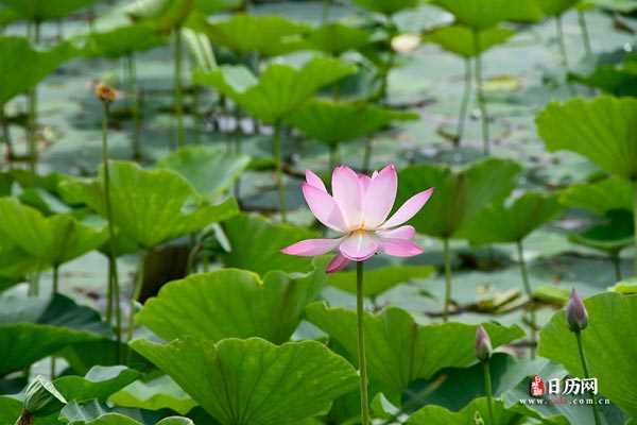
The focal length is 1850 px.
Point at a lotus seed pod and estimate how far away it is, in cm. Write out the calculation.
Pixel: (42, 398)
Endpoints: (26, 391), (63, 406)
Apparent size = √((63 - 26)² + (406 - 391)²) = 40 px
True size ≈ 5.4 cm
Depth = focal length · true size / apparent size = 1850 · 5.4 / 40 = 249.8 cm
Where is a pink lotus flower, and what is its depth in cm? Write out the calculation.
Pixel: (360, 217)
Endpoints: (281, 250), (422, 207)
Apparent size = √((422 - 281)² + (250 - 207)²) = 147 px
True size ≈ 18.9 cm
Depth = focal length · true size / apparent size = 1850 · 18.9 / 147 = 237.9 cm
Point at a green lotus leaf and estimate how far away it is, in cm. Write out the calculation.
Pixel: (403, 343)
Endpoints: (306, 318), (522, 335)
Apparent size = √((522 - 306)² + (335 - 318)²) = 217 px
True size ≈ 33.8 cm
Depth = focal length · true size / apparent size = 1850 · 33.8 / 217 = 288.2 cm
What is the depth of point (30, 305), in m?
3.304
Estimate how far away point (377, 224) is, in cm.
239.7
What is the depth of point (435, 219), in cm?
387.6
